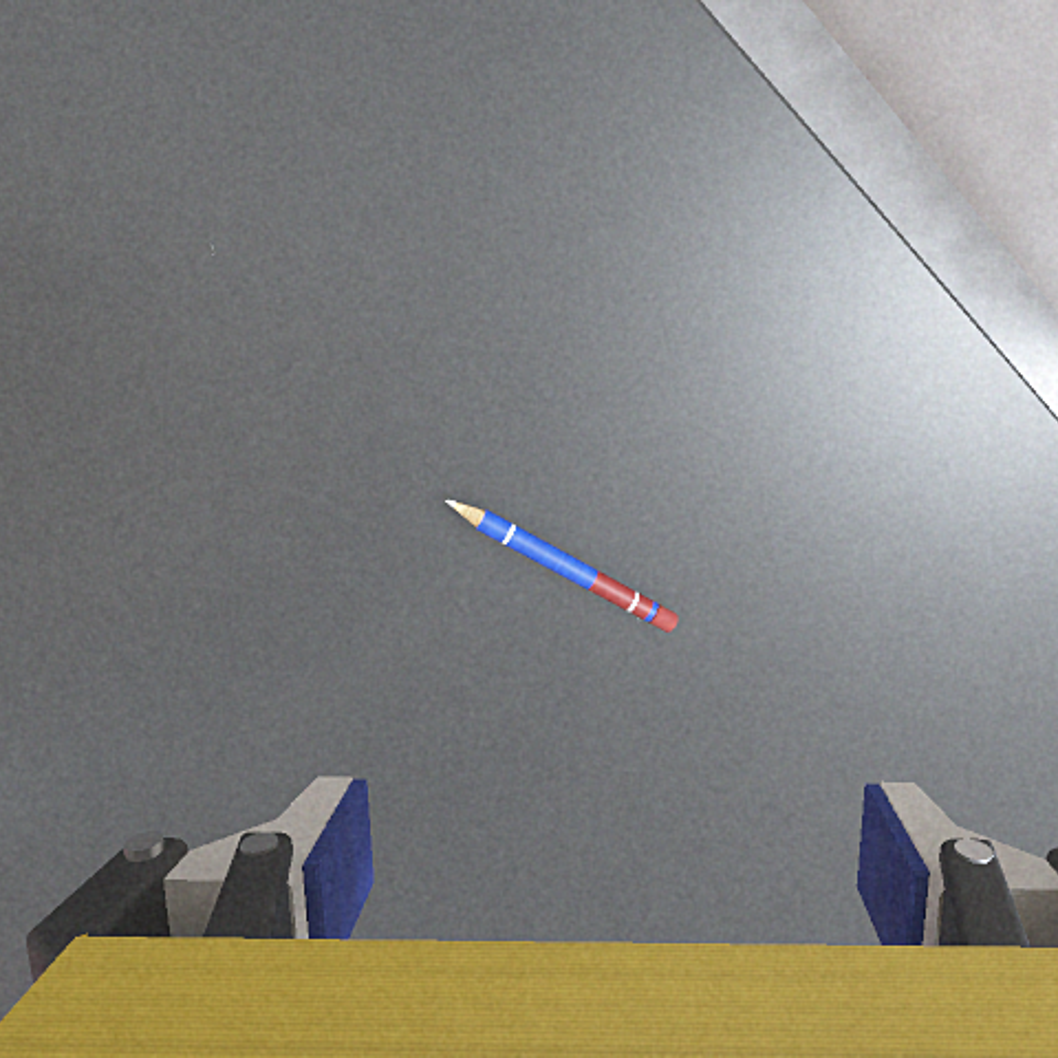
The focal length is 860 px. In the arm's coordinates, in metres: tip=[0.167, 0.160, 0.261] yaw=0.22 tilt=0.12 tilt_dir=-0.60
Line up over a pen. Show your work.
Pen: pixel (567, 567)
Where the gripper would land: (572, 469)
Gap right in the picture ≈ -0.002 m
Gap up in the picture ≈ -0.040 m
Picture right, in the arm's axes = (cos(yaw), sin(yaw)) = (cos(0.22), sin(0.22)) = (0.976, 0.218)
Picture up, in the arm's axes = (-sin(yaw), cos(yaw)) = (-0.218, 0.976)
Move = gap right × picture right + gap up × picture up = -0.002 × (0.976, 0.218) + (-0.040) × (-0.218, 0.976) = (0.007, -0.039) m
Goal = tip + move = (0.167, 0.160) + (0.007, -0.039) = (0.174, 0.121) m
Length of the move = √(0.007² + (-0.039)²) = 0.040 m
Lined up before moving (within 0.02 m)? 0.040 ≥ 0.02, so no
